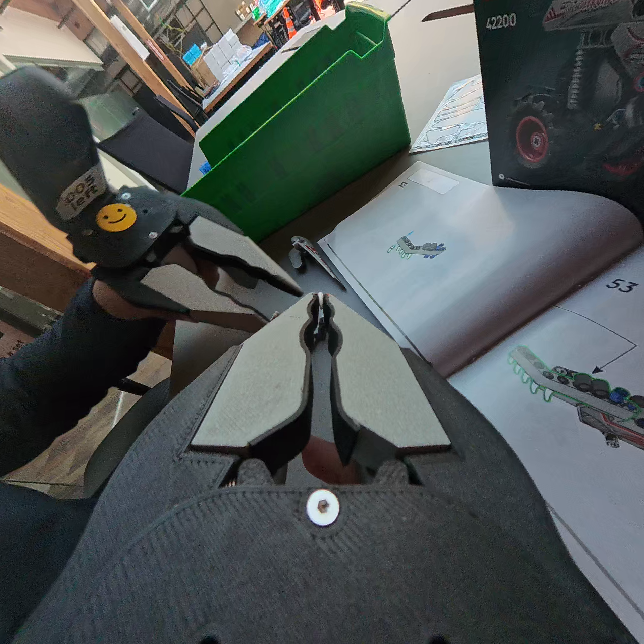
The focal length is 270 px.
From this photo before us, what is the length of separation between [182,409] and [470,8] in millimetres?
613

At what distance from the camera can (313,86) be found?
23.6 cm

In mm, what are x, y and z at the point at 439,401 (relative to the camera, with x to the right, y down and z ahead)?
(33, 23, 76)

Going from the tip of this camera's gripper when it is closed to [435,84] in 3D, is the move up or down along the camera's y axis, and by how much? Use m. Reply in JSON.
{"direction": "up", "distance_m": 0.274}

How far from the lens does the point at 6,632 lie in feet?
0.67

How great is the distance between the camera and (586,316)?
128 millimetres

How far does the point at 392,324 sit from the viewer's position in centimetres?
16.7

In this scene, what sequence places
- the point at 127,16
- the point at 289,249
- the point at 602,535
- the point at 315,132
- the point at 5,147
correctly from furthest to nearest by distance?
the point at 127,16 > the point at 289,249 > the point at 315,132 > the point at 5,147 > the point at 602,535

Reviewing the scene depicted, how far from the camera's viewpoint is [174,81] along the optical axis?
4.77 metres

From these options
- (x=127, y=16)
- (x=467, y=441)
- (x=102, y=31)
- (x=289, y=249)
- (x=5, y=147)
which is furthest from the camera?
(x=127, y=16)

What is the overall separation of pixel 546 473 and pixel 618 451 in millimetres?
26

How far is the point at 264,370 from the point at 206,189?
0.948 ft

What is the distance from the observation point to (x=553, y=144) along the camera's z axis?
0.464 feet

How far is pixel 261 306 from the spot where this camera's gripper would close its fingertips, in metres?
0.15

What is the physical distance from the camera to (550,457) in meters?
0.11

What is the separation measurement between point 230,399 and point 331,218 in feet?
0.88

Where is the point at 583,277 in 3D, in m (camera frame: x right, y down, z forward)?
(0.134, -0.023, 0.139)

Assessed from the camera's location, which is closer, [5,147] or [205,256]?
[5,147]

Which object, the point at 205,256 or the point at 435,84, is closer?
the point at 205,256

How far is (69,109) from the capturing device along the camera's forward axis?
5.27 inches

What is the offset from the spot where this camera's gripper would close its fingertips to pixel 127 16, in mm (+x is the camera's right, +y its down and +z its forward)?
(-3214, -5022, 4307)

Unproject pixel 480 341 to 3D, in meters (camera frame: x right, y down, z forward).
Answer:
(0.086, 0.010, 0.147)

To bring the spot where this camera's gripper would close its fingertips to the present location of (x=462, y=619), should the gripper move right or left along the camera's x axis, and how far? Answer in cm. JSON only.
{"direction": "right", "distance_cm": 2.0}

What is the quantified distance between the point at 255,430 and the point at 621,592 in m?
0.13

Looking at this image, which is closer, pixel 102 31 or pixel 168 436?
pixel 168 436

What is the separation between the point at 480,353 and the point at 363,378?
0.10 meters

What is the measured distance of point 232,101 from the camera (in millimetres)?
1319
